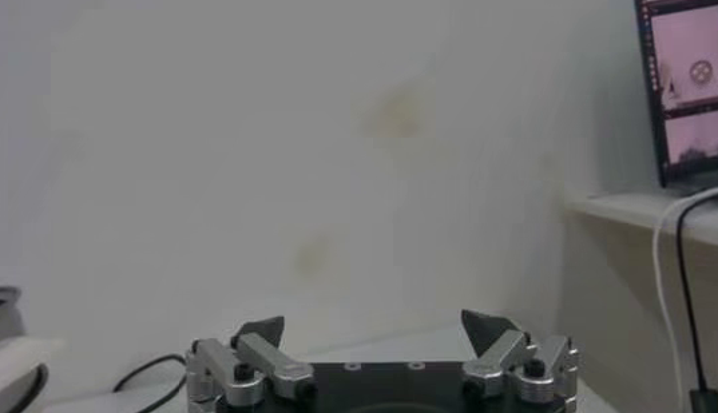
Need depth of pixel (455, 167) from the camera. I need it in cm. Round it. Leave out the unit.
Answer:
64
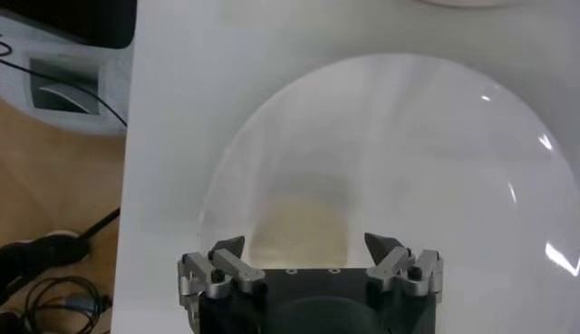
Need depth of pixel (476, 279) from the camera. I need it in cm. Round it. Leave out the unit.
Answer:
26
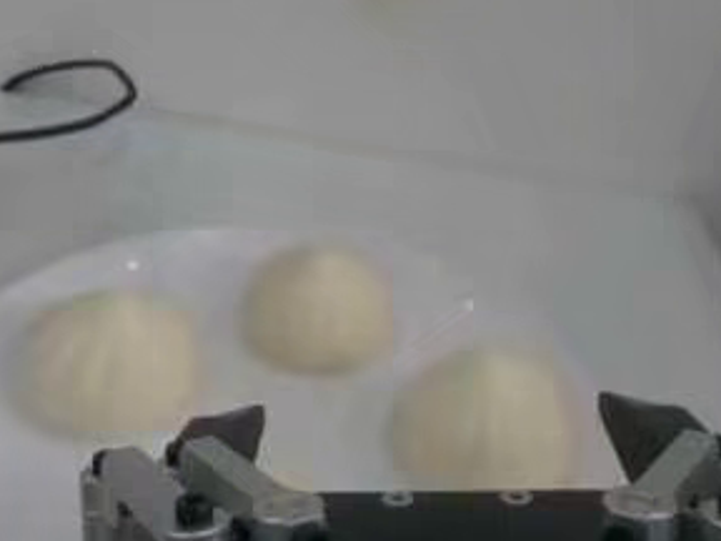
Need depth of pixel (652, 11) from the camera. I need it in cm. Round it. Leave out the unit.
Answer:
58
